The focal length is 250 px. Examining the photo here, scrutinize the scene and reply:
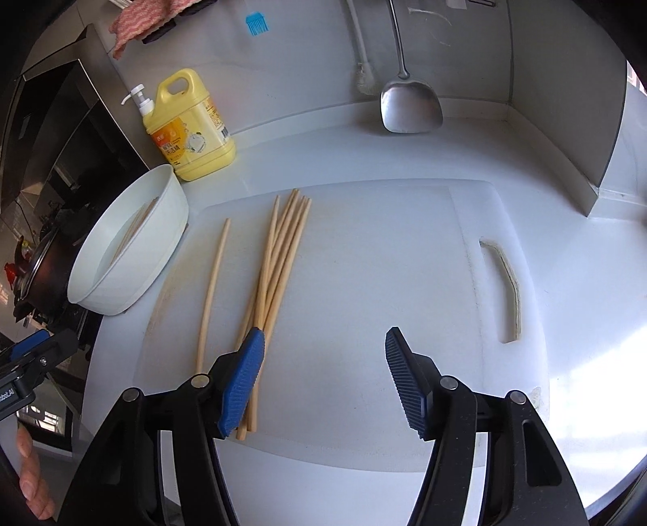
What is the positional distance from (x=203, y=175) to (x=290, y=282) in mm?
361

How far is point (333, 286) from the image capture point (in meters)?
0.203

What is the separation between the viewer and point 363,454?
0.424ft

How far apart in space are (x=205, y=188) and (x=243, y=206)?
0.158m

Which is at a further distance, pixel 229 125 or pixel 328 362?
pixel 229 125

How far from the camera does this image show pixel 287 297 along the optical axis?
8.16 inches

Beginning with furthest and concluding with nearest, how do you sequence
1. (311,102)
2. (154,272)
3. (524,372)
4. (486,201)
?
(311,102) > (154,272) > (486,201) > (524,372)

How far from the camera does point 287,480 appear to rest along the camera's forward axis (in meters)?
0.129

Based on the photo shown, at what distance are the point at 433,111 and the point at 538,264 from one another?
26.1 centimetres

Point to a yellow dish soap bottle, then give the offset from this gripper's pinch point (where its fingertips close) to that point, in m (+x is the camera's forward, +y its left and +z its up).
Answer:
(190, 129), offset (0.203, 0.236, 0.292)

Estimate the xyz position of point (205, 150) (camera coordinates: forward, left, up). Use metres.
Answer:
(0.374, 0.218, 0.229)

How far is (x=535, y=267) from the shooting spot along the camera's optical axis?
0.556 ft

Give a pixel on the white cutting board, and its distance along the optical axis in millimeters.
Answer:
[384,263], 202 millimeters

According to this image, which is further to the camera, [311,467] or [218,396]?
[311,467]

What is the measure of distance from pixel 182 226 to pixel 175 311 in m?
0.146

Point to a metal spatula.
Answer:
(408,105)

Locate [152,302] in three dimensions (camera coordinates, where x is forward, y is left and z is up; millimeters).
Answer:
(270, 228, -35)

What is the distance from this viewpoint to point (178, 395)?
0.064 metres

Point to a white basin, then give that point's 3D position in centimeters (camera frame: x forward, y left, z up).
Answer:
(117, 278), at (22.9, 25.8, -0.3)

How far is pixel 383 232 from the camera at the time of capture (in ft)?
0.722

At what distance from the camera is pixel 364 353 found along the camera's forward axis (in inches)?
6.58
